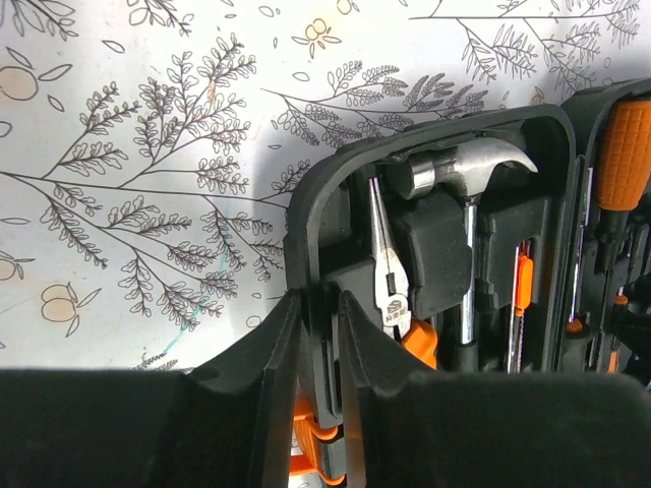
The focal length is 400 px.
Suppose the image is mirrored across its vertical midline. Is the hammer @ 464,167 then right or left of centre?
left
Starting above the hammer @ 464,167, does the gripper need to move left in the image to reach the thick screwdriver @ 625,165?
no
